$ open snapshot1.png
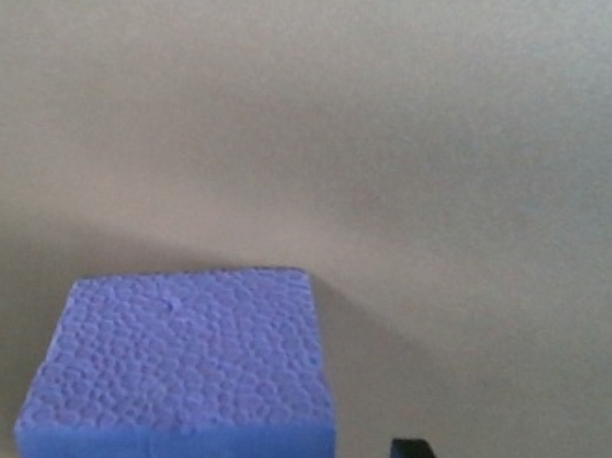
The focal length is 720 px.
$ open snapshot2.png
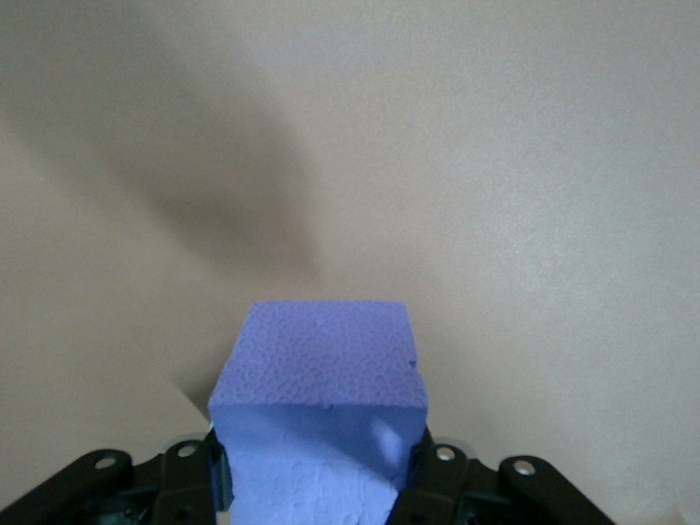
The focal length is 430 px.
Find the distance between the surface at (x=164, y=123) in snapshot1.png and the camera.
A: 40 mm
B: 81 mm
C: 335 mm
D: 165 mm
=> D
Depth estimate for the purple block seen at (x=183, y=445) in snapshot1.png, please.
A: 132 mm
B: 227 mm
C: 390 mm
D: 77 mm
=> A
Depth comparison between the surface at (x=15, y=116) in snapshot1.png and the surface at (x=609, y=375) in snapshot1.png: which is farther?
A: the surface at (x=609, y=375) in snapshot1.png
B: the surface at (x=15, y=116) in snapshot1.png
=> A
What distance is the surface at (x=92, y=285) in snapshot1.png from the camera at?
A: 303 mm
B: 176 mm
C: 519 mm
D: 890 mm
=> B
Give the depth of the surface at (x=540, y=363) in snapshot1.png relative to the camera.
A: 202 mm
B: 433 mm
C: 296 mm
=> A
